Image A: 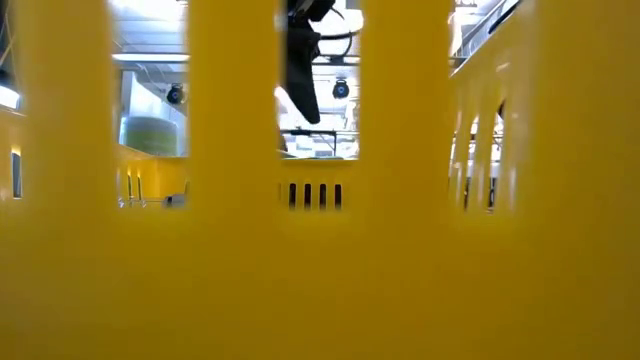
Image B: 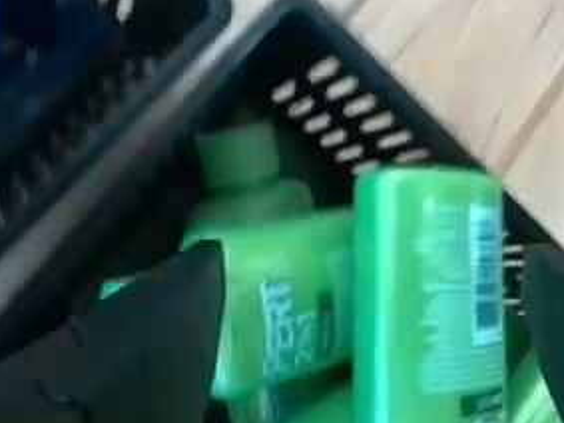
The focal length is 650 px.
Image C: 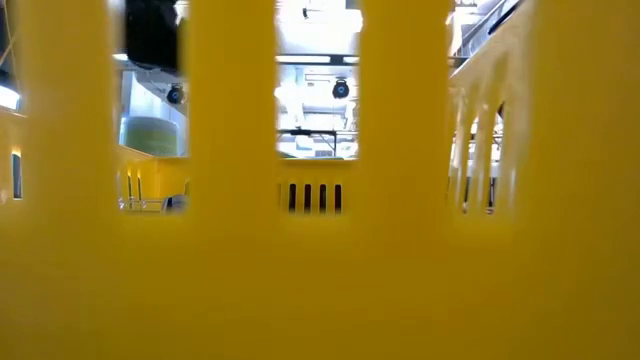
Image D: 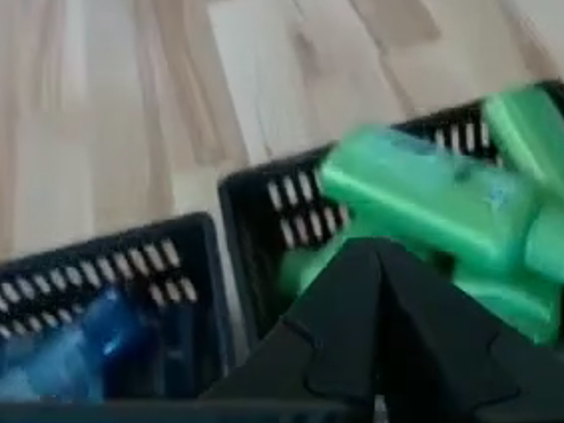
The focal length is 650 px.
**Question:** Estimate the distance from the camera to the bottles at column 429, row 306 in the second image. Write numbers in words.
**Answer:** Fourteen centimetres

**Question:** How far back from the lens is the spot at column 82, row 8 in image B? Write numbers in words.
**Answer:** Eighteen centimetres

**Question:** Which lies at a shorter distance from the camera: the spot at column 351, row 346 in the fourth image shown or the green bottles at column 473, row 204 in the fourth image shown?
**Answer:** The spot at column 351, row 346 in the fourth image shown

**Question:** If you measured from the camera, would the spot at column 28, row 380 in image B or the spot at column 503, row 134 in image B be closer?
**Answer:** The spot at column 28, row 380 in image B

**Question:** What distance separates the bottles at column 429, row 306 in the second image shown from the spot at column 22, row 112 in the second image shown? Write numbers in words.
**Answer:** Twelve centimetres

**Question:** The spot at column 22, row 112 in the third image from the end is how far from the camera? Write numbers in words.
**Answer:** Eighteen centimetres

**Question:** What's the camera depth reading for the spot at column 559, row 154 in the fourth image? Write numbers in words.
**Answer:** Twenty-five centimetres

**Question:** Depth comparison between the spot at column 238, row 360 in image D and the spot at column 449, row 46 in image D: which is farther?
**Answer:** The spot at column 449, row 46 in image D

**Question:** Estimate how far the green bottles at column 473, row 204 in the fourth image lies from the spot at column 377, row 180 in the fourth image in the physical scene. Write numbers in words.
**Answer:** Four centimetres

